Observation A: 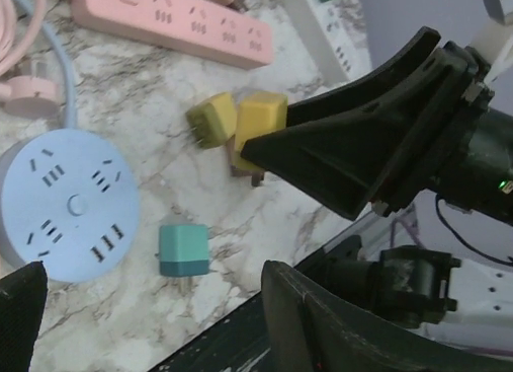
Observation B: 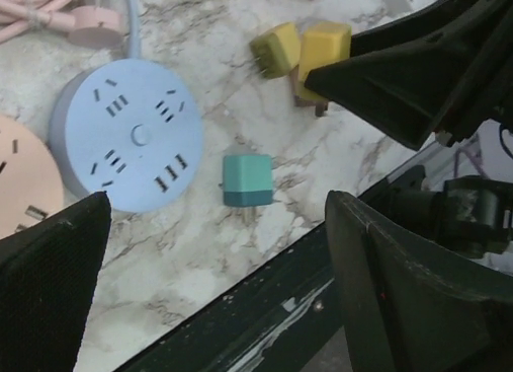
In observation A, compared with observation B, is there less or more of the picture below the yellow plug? less
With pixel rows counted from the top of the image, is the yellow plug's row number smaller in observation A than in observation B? no
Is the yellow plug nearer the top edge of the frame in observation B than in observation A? yes
